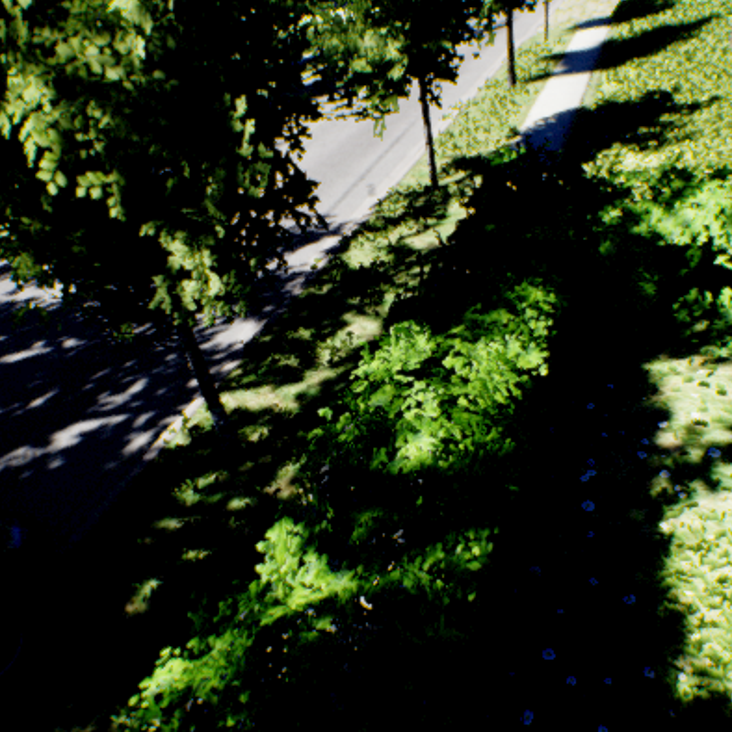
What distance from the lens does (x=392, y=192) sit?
12.0m

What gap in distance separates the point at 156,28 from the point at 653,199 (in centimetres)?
511

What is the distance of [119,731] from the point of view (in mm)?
4012

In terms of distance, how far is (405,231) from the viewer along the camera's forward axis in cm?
1029

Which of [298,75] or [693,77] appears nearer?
[298,75]

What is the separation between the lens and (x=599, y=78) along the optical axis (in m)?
16.6

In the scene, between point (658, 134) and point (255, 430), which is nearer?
point (255, 430)

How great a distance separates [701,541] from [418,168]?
10.4 m

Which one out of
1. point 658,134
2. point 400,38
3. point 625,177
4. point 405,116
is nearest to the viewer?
point 625,177

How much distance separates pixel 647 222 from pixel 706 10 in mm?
20061

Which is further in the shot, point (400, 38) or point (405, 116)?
point (405, 116)

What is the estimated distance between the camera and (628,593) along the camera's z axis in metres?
4.11

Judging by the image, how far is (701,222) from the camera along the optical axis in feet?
17.6

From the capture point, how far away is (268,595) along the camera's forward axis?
2868 mm

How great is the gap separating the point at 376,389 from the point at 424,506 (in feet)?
3.37

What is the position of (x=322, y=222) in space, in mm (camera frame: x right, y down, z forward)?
(-303, -1008, 4194)

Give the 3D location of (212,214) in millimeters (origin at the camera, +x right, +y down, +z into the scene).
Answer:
(-926, -916, 3629)

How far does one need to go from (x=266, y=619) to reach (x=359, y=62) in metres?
9.09

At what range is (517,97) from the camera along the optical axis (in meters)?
16.5

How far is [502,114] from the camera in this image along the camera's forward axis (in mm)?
15113

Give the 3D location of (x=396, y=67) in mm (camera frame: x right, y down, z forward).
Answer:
(500, -4796, 9676)

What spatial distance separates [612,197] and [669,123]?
25.6 ft

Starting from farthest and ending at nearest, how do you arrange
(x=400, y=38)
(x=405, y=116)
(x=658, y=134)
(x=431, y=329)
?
(x=405, y=116), (x=658, y=134), (x=400, y=38), (x=431, y=329)
